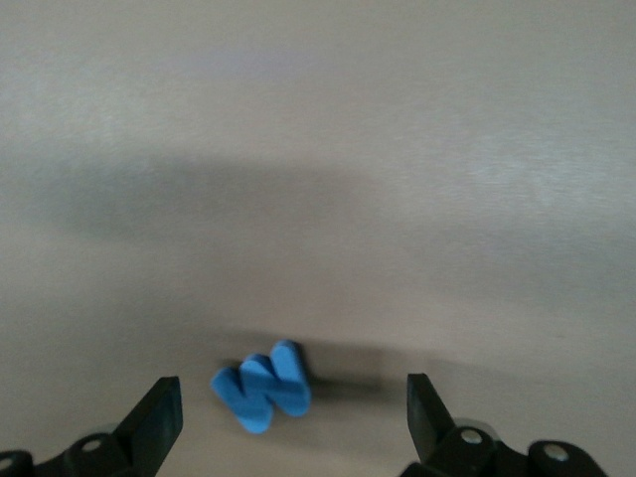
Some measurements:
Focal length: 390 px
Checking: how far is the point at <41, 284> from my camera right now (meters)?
0.173m.
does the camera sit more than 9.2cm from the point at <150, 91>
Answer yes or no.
yes
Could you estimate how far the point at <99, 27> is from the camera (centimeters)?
Maybe 15.6cm.
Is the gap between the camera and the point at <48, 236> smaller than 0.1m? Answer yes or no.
no
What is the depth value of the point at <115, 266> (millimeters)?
About 169mm from the camera.
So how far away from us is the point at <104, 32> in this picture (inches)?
It's 6.1in away.
